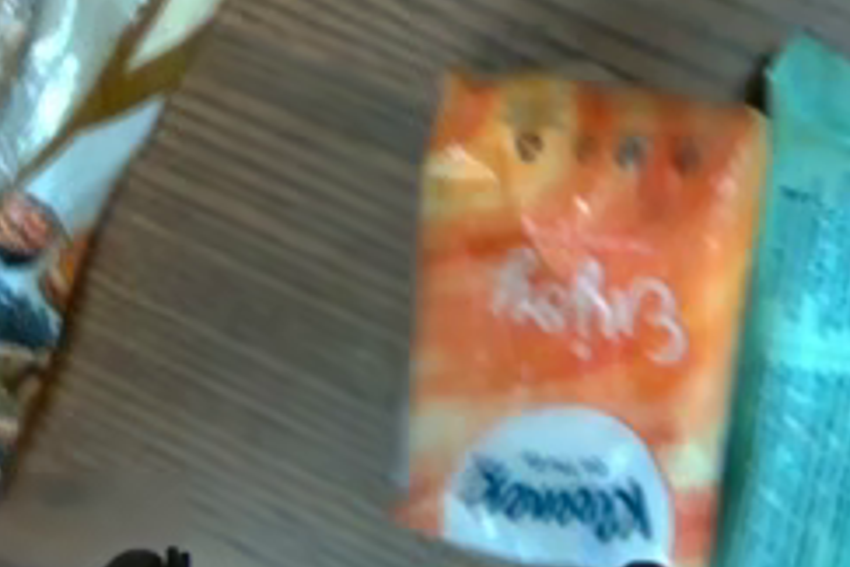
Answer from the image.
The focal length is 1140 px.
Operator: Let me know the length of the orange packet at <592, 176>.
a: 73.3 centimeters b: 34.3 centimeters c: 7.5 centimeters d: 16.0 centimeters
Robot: c
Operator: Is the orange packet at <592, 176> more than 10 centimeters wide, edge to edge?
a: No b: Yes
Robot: a
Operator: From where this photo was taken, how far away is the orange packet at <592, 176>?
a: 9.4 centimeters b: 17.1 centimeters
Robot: b
